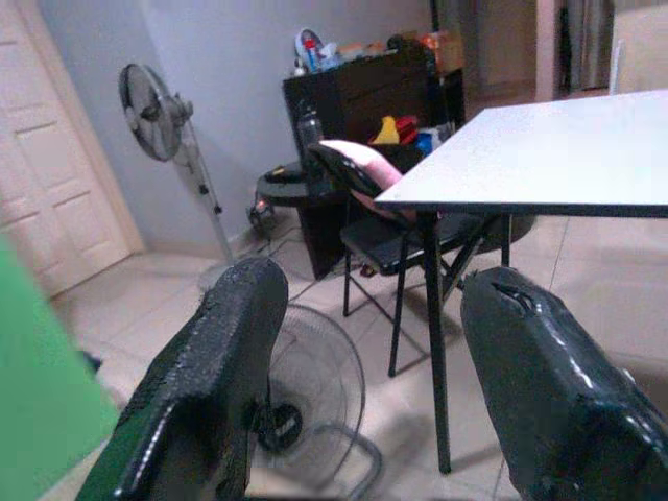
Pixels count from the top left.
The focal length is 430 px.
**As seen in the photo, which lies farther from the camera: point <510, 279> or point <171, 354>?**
Depth comparison of point <510, 279> and point <171, 354>: the farther is point <510, 279>.

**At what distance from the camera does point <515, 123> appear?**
The camera's distance to point <515, 123> comes out to 92.9 cm.

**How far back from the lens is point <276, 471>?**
The range from the camera to point <276, 471> is 95.7 cm.

